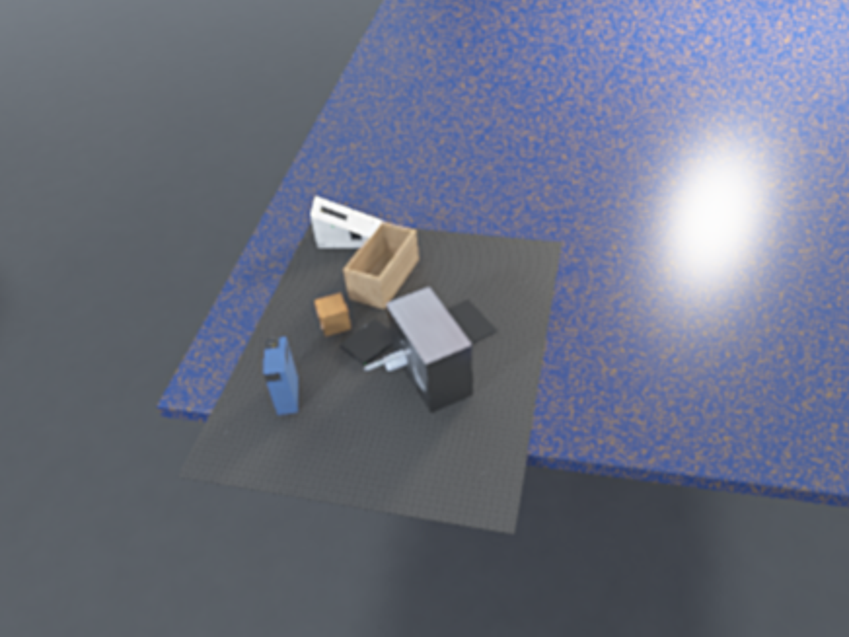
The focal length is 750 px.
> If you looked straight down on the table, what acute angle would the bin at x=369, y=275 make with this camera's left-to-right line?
65°
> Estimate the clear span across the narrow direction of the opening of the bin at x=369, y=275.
6 cm
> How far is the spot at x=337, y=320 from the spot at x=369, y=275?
8 cm
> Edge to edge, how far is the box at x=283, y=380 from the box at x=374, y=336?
8 cm
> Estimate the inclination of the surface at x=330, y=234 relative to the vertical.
1°
